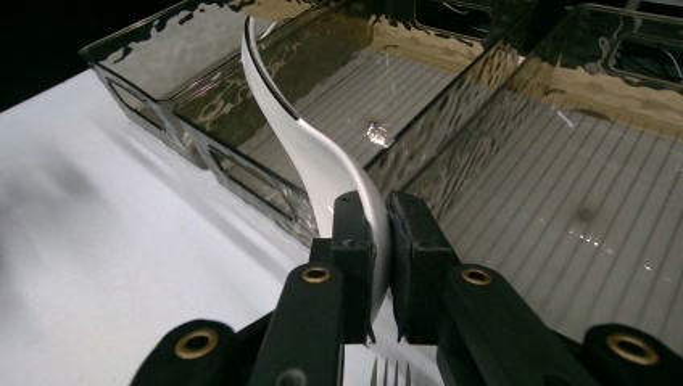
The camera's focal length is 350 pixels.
Prompt: How far into the scene is the point at (525, 235), counting from the camera? (Unit: cm) Digits only.
Response: 23.0

Prompt: Could you work out the distance between the point at (525, 235) and the point at (361, 68)? (Unit: cm) Digits only.
Response: 24.5

Prompt: Estimate depth: the point at (479, 132). (Unit: cm) Digits only.
Response: 22.2

Prompt: Which is nearer in depth, the point at (326, 126) or the point at (361, 68)?
Response: point at (326, 126)

Prompt: What depth would a depth sensor at the camera report for the point at (20, 180)? (Unit: cm) Digits only.
Response: 34.4

Prompt: How far does the point at (619, 50) lie from the point of view of this shot? (Unit: cm) Digits only.
Response: 26.6

Prompt: What's the distance from my viewpoint to the point at (107, 324)? (Unit: cm) Digits only.
Response: 23.4

